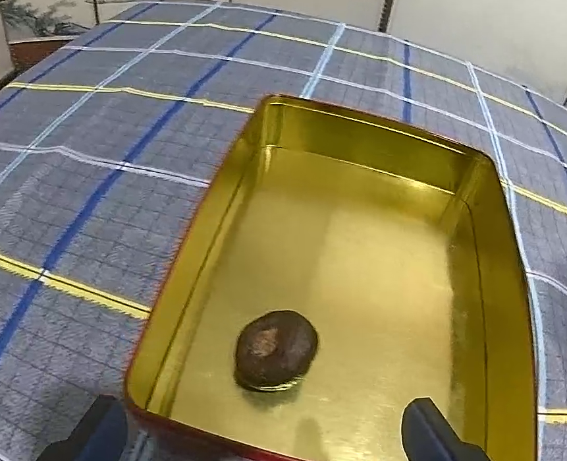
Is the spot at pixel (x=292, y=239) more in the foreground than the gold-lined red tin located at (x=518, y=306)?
No.
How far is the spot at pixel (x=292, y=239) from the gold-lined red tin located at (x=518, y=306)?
14.2cm.
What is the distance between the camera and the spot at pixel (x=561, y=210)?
33.0cm.
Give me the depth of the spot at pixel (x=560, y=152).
41.8cm.
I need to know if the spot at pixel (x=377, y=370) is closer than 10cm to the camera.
No.
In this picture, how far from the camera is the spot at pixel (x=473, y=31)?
79.1cm.
